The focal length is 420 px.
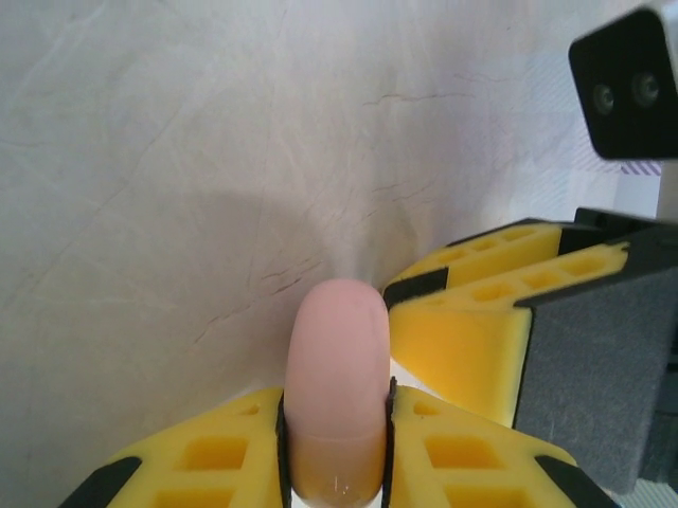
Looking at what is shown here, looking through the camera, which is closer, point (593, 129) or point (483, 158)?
point (593, 129)

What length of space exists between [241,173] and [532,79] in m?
0.191

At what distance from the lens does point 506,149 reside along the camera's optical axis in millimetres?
206

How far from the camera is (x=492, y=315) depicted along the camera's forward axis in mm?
97

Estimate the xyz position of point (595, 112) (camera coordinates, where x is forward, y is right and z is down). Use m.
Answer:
(0.137, 0.087, -0.047)

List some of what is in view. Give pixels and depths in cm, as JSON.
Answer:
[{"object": "case", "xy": [334, 328], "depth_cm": 7.6}]

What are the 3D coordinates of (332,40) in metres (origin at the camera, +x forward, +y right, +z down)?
(0.101, 0.000, -0.052)

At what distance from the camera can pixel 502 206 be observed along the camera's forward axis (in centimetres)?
21.6

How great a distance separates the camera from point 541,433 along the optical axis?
100 millimetres

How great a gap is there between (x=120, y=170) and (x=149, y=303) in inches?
0.98

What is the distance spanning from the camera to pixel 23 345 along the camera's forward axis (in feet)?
0.208

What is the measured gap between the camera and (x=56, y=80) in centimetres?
6.0

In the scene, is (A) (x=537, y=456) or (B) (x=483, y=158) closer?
(A) (x=537, y=456)

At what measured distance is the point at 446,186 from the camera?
163 mm

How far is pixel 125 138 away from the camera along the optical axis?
0.226 feet

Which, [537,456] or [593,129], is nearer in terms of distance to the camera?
[537,456]

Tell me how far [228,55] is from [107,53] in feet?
0.076

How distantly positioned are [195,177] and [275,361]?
0.052 meters
